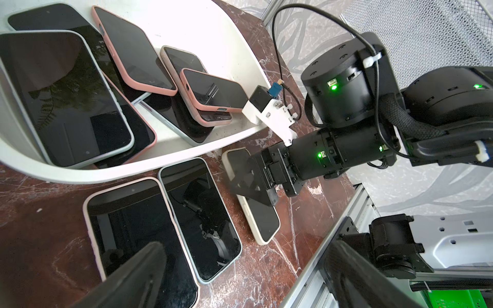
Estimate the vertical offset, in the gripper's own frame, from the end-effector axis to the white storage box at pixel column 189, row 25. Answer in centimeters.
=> 14.9 centimeters up.
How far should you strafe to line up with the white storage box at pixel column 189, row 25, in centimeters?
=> 11.7 centimeters to the left.
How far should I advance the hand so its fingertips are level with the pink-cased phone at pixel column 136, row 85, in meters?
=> 0.170 meters.
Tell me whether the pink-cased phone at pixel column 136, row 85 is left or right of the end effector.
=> Left.
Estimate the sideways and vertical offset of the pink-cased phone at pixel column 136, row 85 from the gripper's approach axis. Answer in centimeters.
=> 13.8 centimeters to the left; 6.1 centimeters up.
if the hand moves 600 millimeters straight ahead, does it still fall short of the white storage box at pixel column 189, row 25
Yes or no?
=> No.
